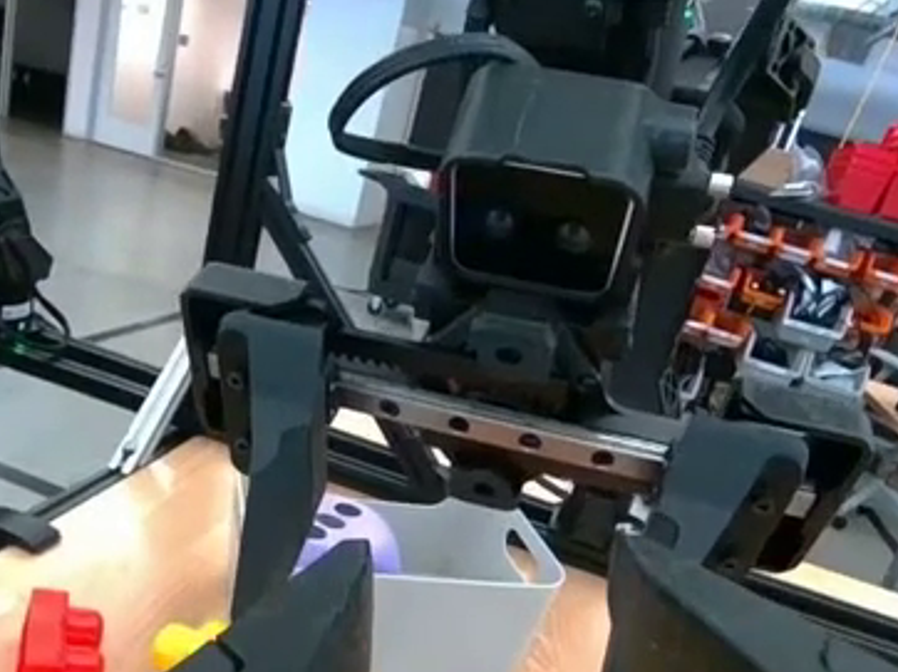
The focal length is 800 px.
Would the hand remain short of the red block @ (63,628) following a 200 mm forward move along its axis?
yes
How far must I translate sideways so my jaws align with the red block @ (63,628)?
Estimate: 189 mm left.
Work out whether, in its camera frame, the gripper shifts up or down to point straight at the red block @ (63,628).
That's a move down.
